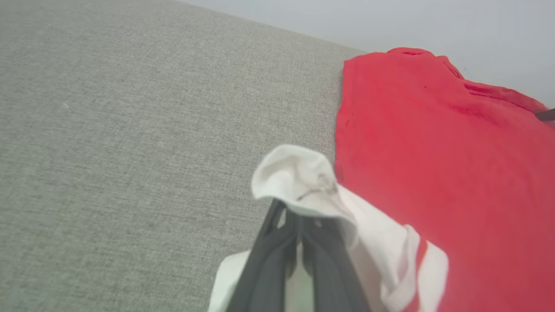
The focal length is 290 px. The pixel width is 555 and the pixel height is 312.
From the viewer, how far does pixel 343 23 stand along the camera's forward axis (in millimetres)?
529

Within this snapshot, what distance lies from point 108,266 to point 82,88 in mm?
139

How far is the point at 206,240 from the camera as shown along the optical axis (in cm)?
14.9

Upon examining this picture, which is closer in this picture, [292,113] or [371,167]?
[371,167]

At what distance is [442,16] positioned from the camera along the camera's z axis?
49.4cm

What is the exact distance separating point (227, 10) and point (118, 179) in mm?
467

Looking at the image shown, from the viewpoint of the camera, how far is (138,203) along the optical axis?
6.20 inches

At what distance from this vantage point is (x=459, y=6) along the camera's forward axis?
479 mm

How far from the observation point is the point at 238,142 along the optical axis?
0.658ft

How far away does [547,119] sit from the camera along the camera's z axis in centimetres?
31.6

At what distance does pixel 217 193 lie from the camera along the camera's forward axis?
169 millimetres

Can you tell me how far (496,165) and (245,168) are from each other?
216 millimetres

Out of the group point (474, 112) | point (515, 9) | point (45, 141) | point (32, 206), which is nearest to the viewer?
point (32, 206)

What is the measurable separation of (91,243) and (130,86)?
125 millimetres

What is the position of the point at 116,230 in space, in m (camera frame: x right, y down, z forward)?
(-0.078, 0.036, 0.146)

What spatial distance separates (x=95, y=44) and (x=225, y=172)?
179 millimetres

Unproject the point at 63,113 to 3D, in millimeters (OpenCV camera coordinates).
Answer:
(-134, -26, 194)

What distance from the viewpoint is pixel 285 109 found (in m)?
0.237

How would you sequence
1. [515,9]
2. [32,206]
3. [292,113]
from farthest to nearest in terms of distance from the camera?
[515,9]
[292,113]
[32,206]

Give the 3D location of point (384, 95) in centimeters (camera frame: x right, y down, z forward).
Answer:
(10.1, -5.8, 26.7)

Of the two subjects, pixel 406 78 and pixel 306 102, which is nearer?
pixel 306 102

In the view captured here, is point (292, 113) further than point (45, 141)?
Yes

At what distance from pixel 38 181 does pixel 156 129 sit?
66mm
